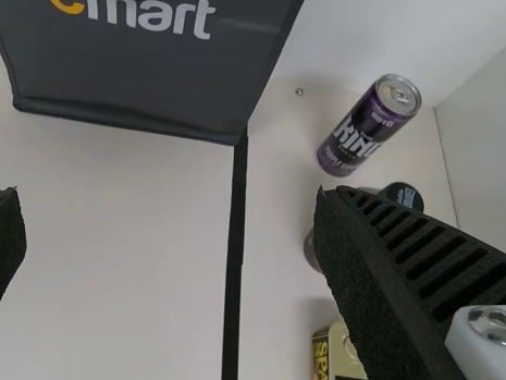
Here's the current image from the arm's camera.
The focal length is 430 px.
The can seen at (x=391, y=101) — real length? 156mm
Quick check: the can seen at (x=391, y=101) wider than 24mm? yes
